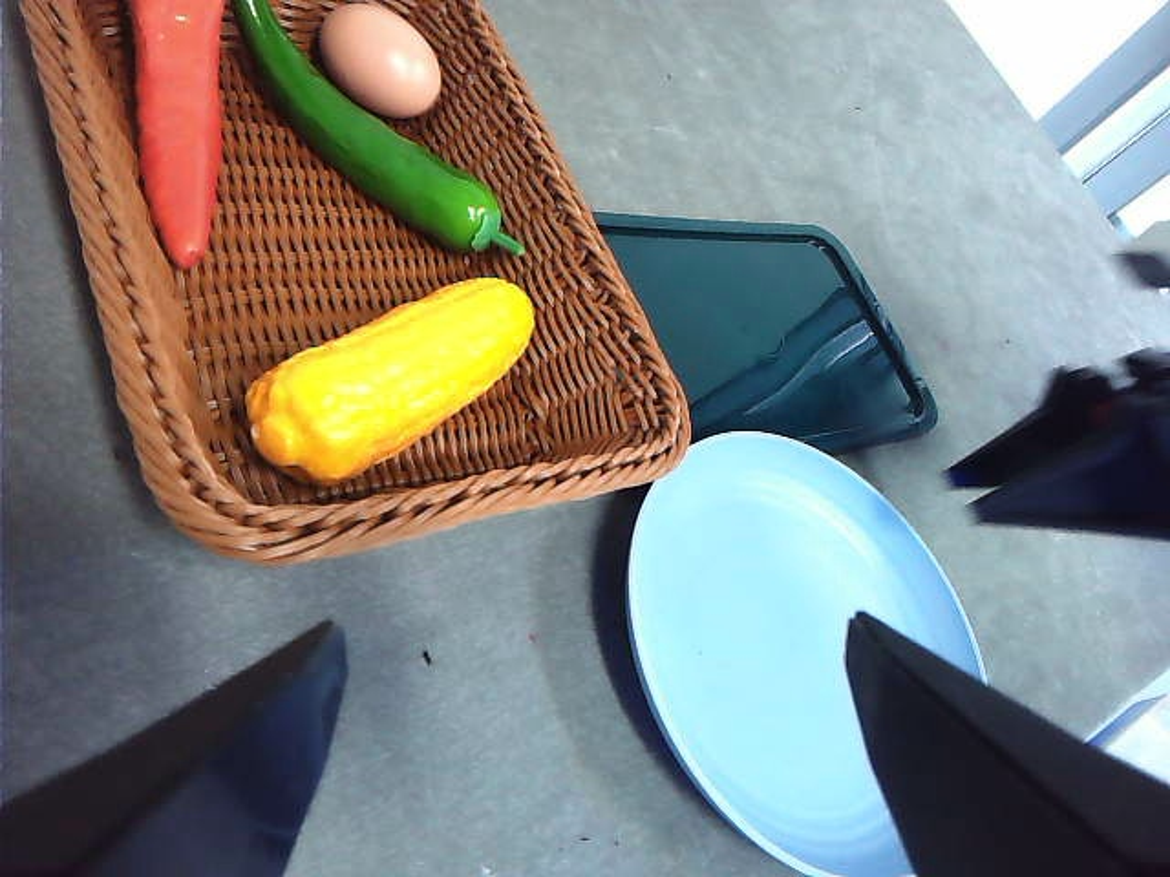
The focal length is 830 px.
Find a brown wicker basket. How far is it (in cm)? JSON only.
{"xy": [108, 295], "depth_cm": 23.9}
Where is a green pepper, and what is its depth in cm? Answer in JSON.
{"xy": [368, 147], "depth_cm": 36.1}
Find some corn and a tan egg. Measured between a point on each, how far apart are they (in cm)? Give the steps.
Corn: at (390, 379), depth ≈ 27.7 cm
Tan egg: at (379, 57), depth ≈ 38.1 cm
Gap in the image plane ≈ 15.7 cm
Depth gap = 38.1 - 27.7 = 10.4 cm
Distance = √(gap in the image plane² + depth gap²) = √(15.7² + 10.4²) = 18.8 cm
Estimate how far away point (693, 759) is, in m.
0.313
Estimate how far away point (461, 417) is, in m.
0.344
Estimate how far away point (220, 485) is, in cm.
22.6
